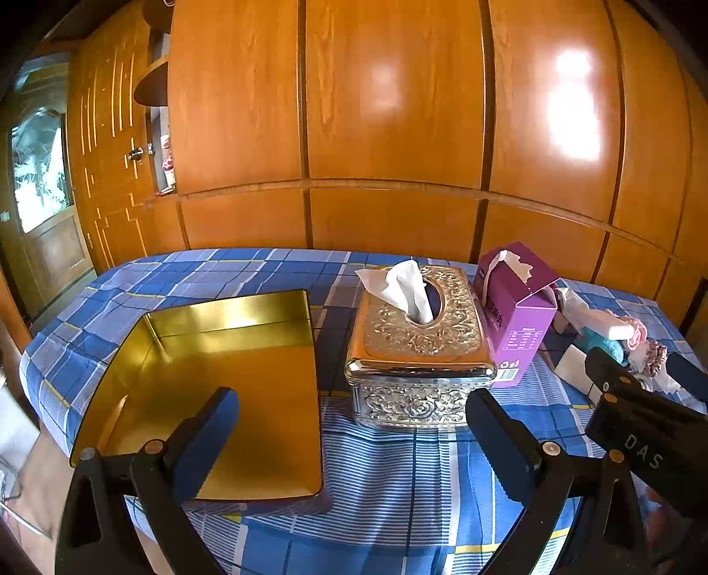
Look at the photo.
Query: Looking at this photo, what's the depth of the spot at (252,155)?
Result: 50.8 cm
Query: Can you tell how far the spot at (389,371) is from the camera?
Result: 19.1 cm
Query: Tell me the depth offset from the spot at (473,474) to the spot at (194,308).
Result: 15.7 cm
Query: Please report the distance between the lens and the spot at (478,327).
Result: 20.6 cm
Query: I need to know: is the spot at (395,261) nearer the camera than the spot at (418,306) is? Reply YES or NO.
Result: NO
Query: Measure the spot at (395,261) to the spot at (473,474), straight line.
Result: 43.2 cm
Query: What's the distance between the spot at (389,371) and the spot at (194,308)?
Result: 30.4 cm
